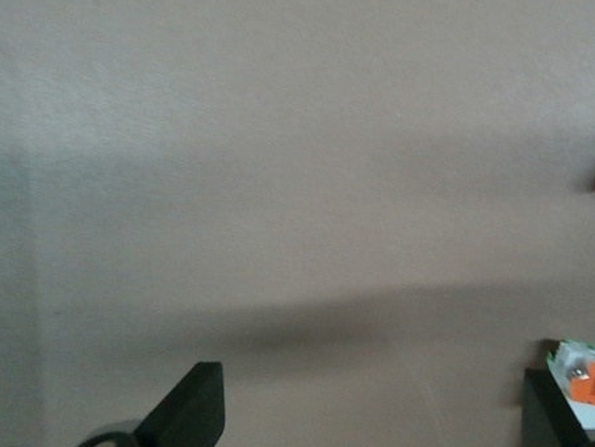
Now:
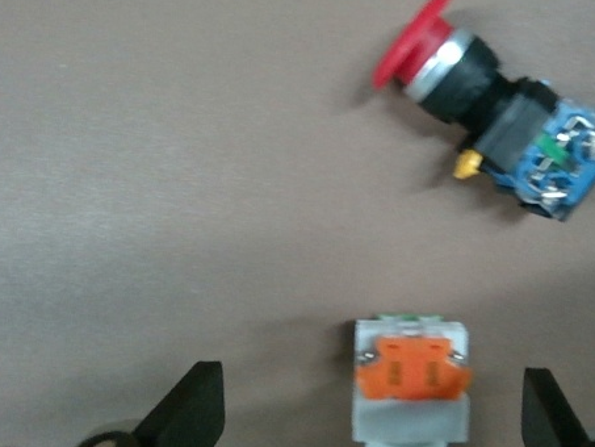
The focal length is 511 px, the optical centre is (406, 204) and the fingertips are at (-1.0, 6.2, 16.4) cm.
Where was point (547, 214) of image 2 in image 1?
out of view
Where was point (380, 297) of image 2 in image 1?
[564, 325]
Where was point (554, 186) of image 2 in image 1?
out of view
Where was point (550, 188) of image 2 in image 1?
out of view
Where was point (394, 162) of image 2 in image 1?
out of view
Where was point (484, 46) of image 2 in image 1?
out of view
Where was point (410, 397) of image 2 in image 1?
out of view
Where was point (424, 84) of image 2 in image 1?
out of view
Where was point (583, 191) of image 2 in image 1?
out of view
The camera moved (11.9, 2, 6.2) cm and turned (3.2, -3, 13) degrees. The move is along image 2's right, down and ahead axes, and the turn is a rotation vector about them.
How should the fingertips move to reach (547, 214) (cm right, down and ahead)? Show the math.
Match in image 1: out of view, so can't triangulate
Estimated depth ≈ 16.8 cm
Right of the camera = (x - centre x) × depth / focal length = (547 - 406) × 16.8 / 511 = 4.6 cm
Down from the camera = (y - centre y) × depth / focal length = (214 - 204) × 16.8 / 511 = 0.3 cm
From the fingertips = (right, down, depth) - fingertips = (4.6, 0.3, 16.8) - (-1.0, 6.2, 16.4) = (5.6, -5.9, 0.4) cm
If I closed now, would that point be between the fingertips? no
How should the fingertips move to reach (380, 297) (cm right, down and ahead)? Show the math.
Match in image 1: (564, 325)
Lens distortion: small
With the camera's turn undone = (564, 325) rotated by (-3.2, 3, -13) degrees = (623, 315)
Shift in x = 623 - 380 = 243 px
Pixels from centre = 623 - 406 = 217 px
Depth = (focal length × move right - pixels from centre × move ahead) / shift = (511 × 11.9 - 217 × 6.2) / 243 = (6080.9 - 1345.4) / 243 = 4735.5 / 243 = 19.5 cm
Right of the camera = (x - centre x) × depth / focal length = (380 - 406) × 19.5 / 511 = -1.0 cm
Down from the camera = (y - centre y) × depth / focal length = (297 - 204) × 19.5 / 511 = 3.5 cm
From the fingertips = (right, down, depth) - fingertips = (-1.0, 3.5, 19.5) - (-1.0, 6.2, 16.4) = (0.0, -2.7, 3.1) cm
If I closed now, would that point be between the fingertips? no
